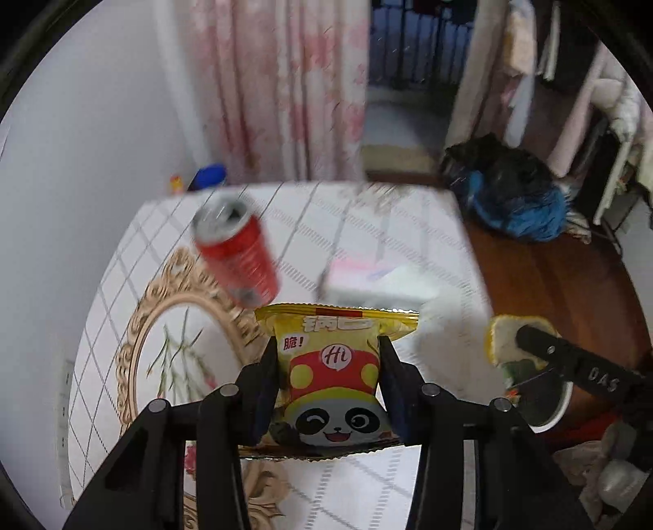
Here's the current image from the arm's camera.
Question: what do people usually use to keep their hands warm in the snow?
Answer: gloves or mittens

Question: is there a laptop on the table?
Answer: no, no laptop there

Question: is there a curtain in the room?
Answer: yes, there's a pink and white patterned curtain at the back.

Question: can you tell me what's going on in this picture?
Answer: a black gripper is at a yellow panda snack packet over a table with a patterned white cover, with a red can nearby and clothes hanging in the background.

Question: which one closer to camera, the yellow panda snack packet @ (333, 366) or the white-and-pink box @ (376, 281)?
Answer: the yellow panda snack packet

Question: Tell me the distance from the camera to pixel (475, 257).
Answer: approximately 33.0 inches

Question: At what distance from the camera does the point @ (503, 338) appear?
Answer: approximately 5.8 inches

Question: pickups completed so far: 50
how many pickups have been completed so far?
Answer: 50 pickups have been completed so far.

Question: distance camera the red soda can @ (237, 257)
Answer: approximately 7.4 inches

